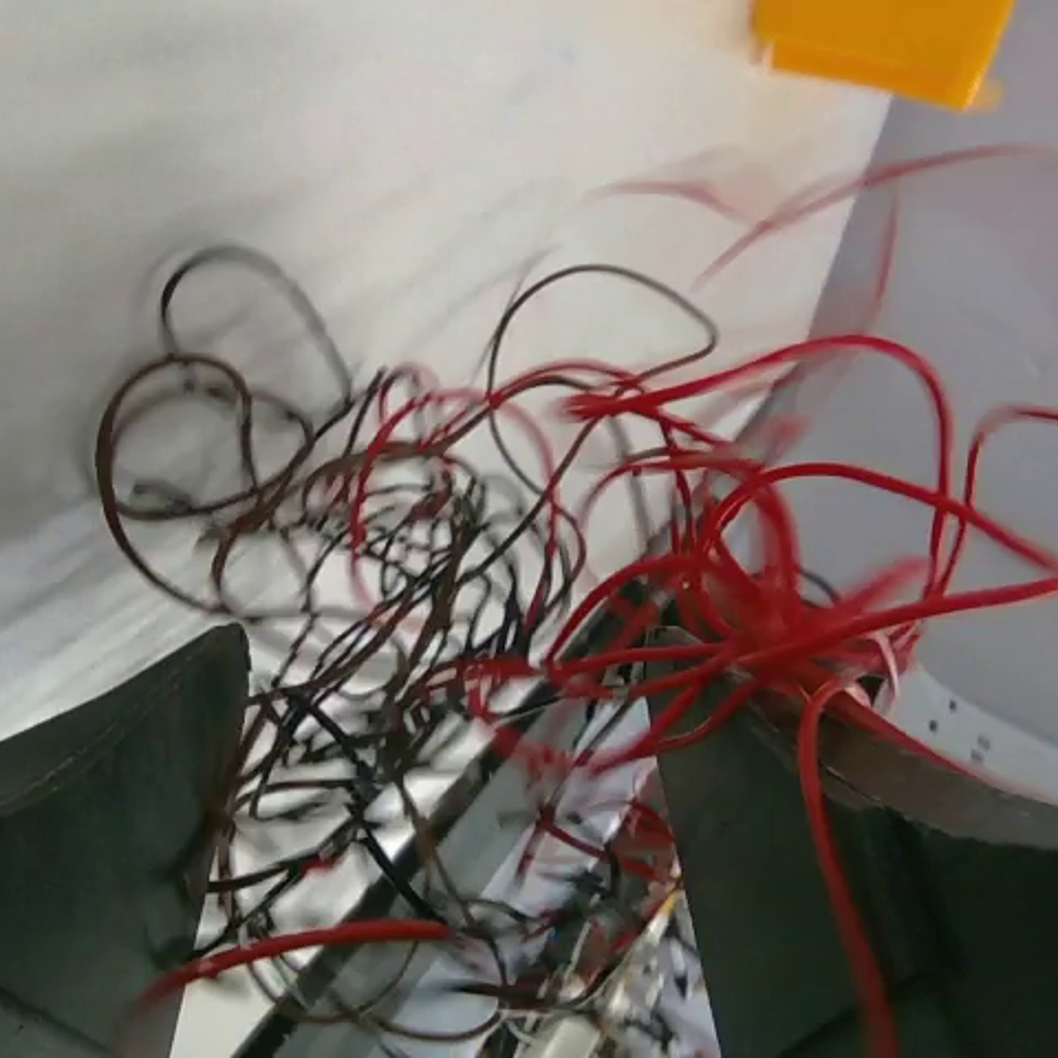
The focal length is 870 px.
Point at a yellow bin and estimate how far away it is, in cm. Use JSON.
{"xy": [920, 49], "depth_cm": 27.6}
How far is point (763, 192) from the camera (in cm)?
41.3
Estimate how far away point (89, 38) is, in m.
0.11
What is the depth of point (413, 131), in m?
0.17
